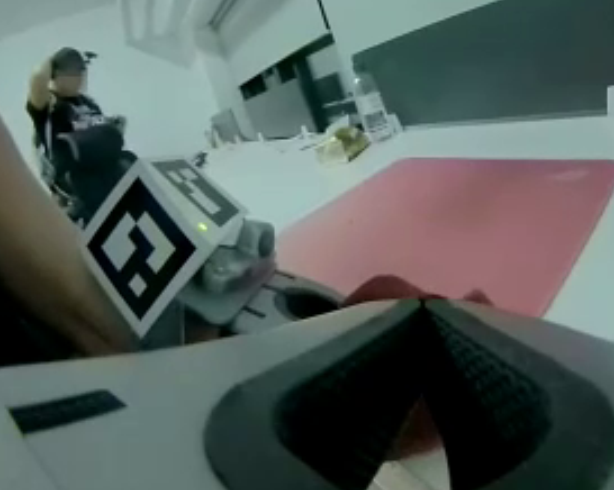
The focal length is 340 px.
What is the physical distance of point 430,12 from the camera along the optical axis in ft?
2.739

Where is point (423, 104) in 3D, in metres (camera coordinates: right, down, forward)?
(0.275, -0.336, 0.747)

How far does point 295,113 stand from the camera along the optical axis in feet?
4.572

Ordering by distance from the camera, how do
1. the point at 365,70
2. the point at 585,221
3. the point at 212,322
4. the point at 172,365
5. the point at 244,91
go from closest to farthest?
the point at 172,365, the point at 212,322, the point at 585,221, the point at 365,70, the point at 244,91

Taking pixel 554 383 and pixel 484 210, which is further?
pixel 484 210

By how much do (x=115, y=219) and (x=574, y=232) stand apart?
1.162 ft

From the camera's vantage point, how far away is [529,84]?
0.479 meters

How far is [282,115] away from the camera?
1525mm

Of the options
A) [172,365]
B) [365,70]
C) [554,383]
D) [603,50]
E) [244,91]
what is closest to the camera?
[554,383]

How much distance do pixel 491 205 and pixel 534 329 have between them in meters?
0.344

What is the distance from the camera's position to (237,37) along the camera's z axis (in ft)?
7.615

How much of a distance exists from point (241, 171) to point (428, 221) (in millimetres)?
962

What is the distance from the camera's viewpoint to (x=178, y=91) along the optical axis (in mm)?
3137

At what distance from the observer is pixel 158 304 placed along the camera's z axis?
0.579 ft

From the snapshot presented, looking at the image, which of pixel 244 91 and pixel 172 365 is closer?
pixel 172 365

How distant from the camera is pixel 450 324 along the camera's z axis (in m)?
0.091

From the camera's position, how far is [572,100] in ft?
1.402

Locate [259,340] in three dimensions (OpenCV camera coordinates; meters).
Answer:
(-0.012, 0.024, 0.093)

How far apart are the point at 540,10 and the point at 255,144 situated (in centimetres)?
157.1

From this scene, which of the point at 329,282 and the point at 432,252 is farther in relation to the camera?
the point at 329,282

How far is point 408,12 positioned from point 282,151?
0.708 m

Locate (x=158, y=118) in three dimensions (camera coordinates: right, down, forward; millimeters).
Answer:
(-1466, -1103, 3178)

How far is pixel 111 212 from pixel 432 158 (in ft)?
1.819
